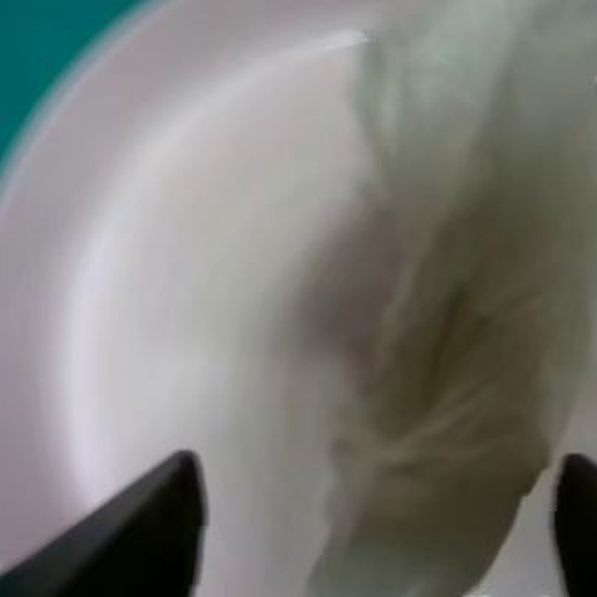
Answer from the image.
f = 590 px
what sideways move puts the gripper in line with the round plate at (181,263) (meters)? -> Something like 0.046 meters to the left.
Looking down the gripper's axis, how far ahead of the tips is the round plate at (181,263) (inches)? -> Around 2.1 inches forward.
